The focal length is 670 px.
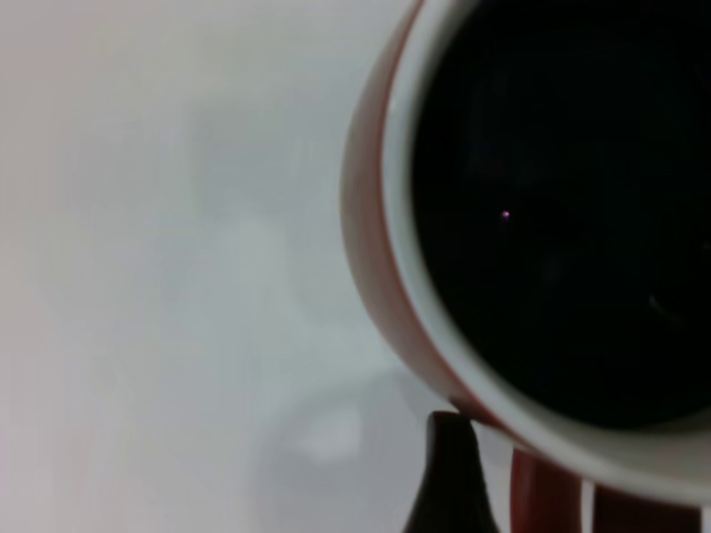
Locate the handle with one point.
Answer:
(543, 494)

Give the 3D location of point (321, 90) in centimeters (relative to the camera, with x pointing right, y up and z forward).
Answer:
(-0.7, 4.7, 17.6)

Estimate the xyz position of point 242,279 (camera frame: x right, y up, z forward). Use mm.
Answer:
(-28, -2, 179)

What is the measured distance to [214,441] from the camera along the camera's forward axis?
18.1 centimetres

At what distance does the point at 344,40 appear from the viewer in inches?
6.89

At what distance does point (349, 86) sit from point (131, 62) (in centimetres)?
5.6

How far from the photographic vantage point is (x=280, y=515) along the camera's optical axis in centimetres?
18.2

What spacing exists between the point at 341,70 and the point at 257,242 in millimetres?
50

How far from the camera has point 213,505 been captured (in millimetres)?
181

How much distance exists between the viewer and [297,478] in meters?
0.18

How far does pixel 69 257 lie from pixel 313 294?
0.211ft

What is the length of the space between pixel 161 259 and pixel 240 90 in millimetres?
49

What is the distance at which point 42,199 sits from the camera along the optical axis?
17.7cm

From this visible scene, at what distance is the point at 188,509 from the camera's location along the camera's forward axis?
0.18 m

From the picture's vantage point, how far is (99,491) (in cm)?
18.1

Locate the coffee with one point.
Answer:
(567,211)
